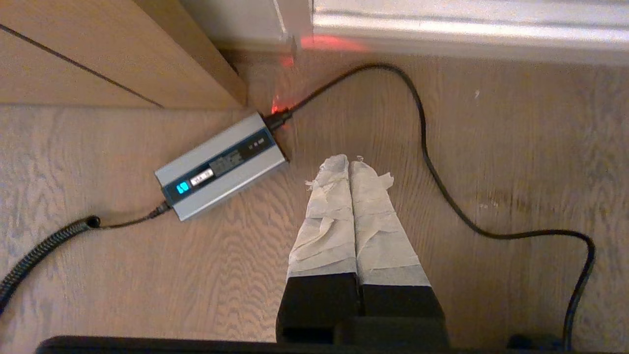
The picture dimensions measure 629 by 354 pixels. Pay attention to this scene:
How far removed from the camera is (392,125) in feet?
2.074

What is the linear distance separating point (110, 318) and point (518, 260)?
0.810 m

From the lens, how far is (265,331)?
63.0cm

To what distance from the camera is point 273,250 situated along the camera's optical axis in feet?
2.076

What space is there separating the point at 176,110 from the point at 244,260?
33.1 centimetres

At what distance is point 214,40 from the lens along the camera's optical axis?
575 mm

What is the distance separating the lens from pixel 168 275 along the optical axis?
641 millimetres

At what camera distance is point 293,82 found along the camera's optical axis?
0.641 m

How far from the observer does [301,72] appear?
0.641 m

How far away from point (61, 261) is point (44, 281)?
5.3 cm

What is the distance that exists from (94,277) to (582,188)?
97.9 centimetres

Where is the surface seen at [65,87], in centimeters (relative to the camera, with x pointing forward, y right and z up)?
(50.8, -39.3, 14.6)

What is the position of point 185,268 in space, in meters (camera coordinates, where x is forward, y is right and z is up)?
(0.640, -0.255, -0.175)

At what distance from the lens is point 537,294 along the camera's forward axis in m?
0.611

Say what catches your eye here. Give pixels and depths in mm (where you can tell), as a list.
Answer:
- black cable [442,187]
- grey power adapter [220,166]: 587 mm
